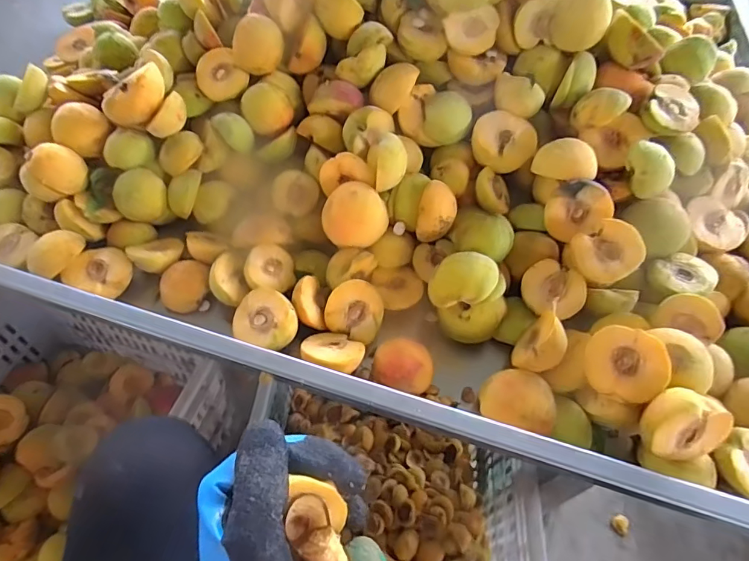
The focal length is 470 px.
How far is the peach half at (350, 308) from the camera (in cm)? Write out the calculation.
Edge pixels: (367, 281), (345, 334)
Physical size: about 6.2 cm
Size in pixels = sqrt((367 - 345)^2 + (334 - 281)^2) = 57 px
Depth = focal length * physical size / size in pixels = 470 * 6.2 / 57 = 51.1 cm
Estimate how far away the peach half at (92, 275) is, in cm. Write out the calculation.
Edge pixels: (60, 274), (133, 274)
Physical size: about 8.2 cm
Size in pixels = 133 - 60 = 73 px
Depth = focal length * physical size / size in pixels = 470 * 8.2 / 73 = 52.8 cm
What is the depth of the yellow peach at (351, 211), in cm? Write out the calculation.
Edge pixels: (321, 215), (388, 215)
Physical size: about 7.5 cm
Size in pixels = 388 - 321 = 67 px
Depth = focal length * physical size / size in pixels = 470 * 7.5 / 67 = 52.6 cm
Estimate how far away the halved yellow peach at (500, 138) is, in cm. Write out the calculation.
Edge pixels: (470, 141), (537, 141)
Physical size: about 8.0 cm
Size in pixels = 537 - 470 = 67 px
Depth = focal length * physical size / size in pixels = 470 * 8.0 / 67 = 56.1 cm
